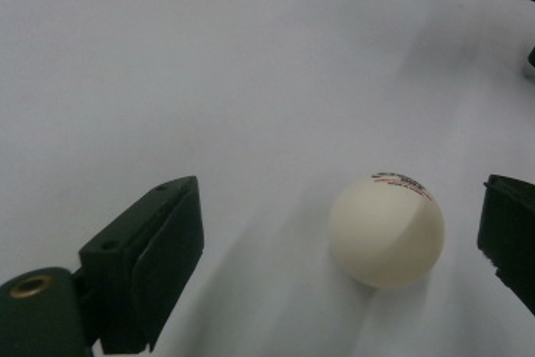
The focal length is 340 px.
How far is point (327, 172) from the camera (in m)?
0.160
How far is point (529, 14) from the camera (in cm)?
31.9
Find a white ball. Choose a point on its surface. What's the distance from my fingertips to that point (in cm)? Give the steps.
Where the fingertips would meet: at (334, 194), depth ~ 11.4 cm
White ball: at (387, 229), depth ~ 10.7 cm
Forward = object depth - fingertip depth = 10.7 - 11.4 = -0.7 cm
Right of the fingertips ~ 1.6 cm
Down from the fingertips ~ 1.1 cm
Distance = sqrt(forward**2 + right**2 + down**2) = sqrt((-0.7)**2 + 1.6**2 + 1.1**2) = 2.1 cm
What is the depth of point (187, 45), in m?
0.202
